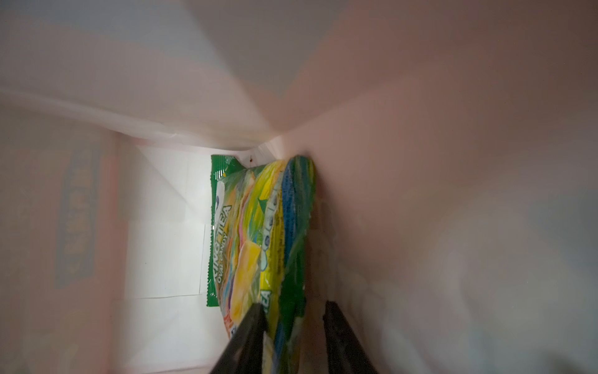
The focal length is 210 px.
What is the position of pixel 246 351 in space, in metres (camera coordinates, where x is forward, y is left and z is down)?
(0.067, 0.016, 0.047)

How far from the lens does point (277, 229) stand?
10.1cm

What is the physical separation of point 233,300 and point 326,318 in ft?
0.192

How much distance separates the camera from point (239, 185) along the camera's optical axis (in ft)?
0.461

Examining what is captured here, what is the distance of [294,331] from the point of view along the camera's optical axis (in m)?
0.094

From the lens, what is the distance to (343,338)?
7.0 cm

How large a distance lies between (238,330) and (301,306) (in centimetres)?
3.3

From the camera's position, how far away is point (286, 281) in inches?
3.81

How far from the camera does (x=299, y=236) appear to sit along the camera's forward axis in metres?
0.102

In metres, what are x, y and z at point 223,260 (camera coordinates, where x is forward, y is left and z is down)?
(0.147, 0.050, 0.043)

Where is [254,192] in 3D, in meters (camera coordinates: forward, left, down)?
(0.122, 0.024, -0.001)

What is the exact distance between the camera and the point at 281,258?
0.098m

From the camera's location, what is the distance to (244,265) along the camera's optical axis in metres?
0.113

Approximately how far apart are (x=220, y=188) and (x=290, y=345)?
0.402 ft

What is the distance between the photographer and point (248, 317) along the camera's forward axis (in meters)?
0.083

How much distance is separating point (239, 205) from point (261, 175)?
2.8 centimetres

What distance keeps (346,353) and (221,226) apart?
4.71 inches
